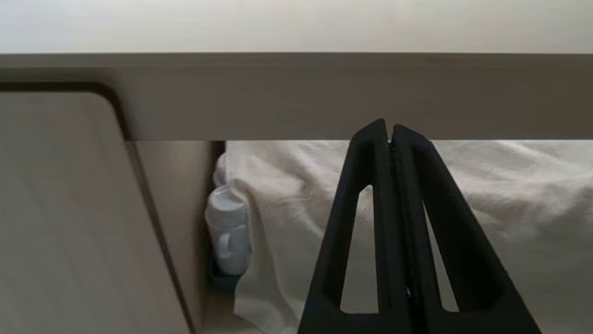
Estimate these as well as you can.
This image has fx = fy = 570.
How much distance lies between point <156, 1> and point <459, 52>, point to point? I need it in centimetres. Roughly is fine.
Straight line: 29cm.
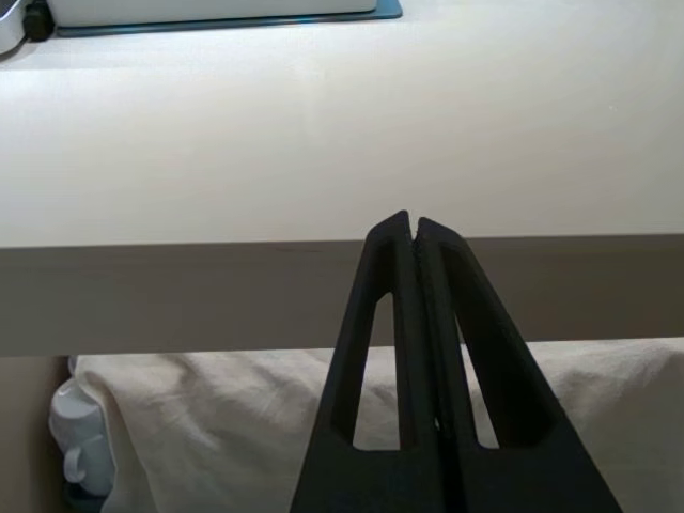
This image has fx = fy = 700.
How much distance lies between point <446, 208> and point <674, 347>, point to point? I need it in centimetres. Roughly is fine.
Straight line: 40cm.
